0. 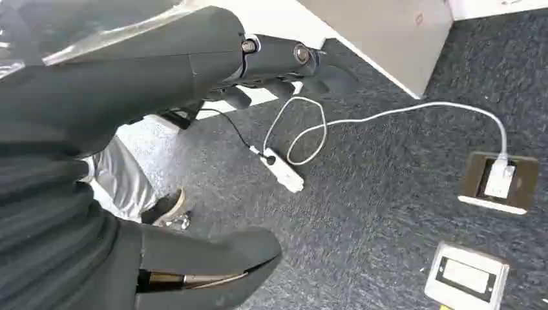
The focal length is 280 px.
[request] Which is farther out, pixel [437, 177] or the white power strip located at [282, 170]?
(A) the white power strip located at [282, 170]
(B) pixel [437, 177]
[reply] (A) the white power strip located at [282, 170]
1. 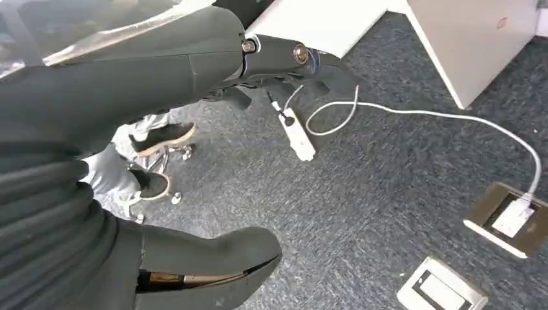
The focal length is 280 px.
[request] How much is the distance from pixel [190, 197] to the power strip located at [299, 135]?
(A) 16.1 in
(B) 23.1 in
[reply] (A) 16.1 in
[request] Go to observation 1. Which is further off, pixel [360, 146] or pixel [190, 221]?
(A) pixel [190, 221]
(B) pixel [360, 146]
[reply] (A) pixel [190, 221]
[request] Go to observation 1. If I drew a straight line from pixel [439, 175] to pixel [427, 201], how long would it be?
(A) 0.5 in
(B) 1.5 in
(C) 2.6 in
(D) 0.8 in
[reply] (C) 2.6 in
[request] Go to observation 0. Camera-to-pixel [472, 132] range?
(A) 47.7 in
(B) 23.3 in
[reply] (B) 23.3 in
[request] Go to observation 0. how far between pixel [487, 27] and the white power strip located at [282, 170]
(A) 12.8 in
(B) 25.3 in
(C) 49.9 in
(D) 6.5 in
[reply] (B) 25.3 in
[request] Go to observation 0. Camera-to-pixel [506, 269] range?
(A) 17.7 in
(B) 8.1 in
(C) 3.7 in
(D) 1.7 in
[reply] (A) 17.7 in
